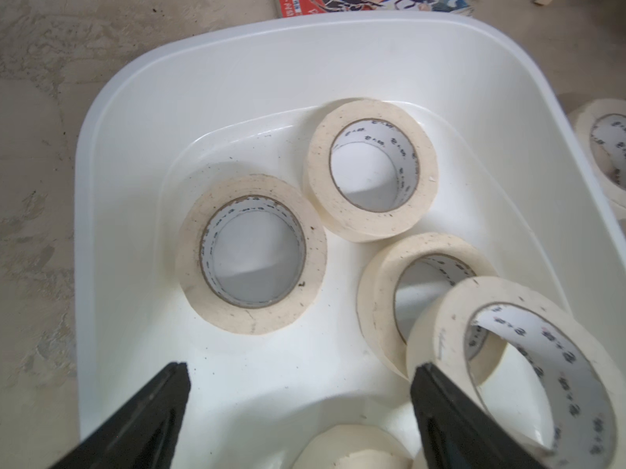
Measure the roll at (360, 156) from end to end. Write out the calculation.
True size: about 11.2 cm
Edge pixels: (332, 112), (407, 229)
Apparent size = sqrt((407 - 332)^2 + (229 - 112)^2) = 139 px
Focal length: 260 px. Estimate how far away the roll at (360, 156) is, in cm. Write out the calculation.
Depth = focal length * true size / apparent size = 260 * 11.2 / 139 = 20.9 cm
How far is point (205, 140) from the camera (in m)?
0.241
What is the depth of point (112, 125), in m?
0.159
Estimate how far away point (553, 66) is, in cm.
31.4
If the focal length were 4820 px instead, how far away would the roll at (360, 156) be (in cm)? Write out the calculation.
Depth = focal length * true size / apparent size = 4820 * 11.2 / 139 = 388.4 cm
